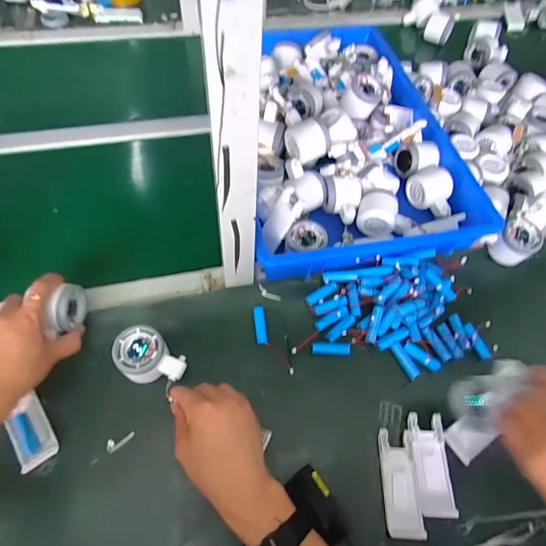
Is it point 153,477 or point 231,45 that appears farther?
point 153,477

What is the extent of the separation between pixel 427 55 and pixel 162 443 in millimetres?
1118

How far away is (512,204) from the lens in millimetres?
615

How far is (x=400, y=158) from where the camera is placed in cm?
67.1

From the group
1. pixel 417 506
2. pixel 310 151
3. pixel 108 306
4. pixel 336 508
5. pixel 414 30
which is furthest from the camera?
pixel 414 30

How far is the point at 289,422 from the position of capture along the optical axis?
1.530ft

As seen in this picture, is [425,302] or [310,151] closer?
[425,302]

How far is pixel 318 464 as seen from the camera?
432mm

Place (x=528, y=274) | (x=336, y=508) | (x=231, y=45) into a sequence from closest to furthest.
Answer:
(x=231, y=45) → (x=336, y=508) → (x=528, y=274)

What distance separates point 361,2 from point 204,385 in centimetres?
113.1

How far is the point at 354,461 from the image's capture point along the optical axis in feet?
1.45

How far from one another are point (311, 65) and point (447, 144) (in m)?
0.29

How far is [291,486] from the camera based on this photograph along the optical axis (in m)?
0.39

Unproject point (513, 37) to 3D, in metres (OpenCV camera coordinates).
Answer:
(0.672, -0.659, 1.077)

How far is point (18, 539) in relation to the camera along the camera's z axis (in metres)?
0.41

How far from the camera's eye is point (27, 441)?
0.43m

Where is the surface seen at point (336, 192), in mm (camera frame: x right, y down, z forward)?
(99, -126, 605)

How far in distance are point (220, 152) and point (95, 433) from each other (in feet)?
1.18

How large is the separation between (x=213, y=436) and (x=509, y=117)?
0.80 m

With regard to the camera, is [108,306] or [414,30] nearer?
[108,306]

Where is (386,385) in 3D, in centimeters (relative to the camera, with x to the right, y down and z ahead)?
(14.8, 14.7, 50.3)

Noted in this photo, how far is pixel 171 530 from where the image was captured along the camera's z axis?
0.42 metres

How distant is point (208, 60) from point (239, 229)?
19.4cm
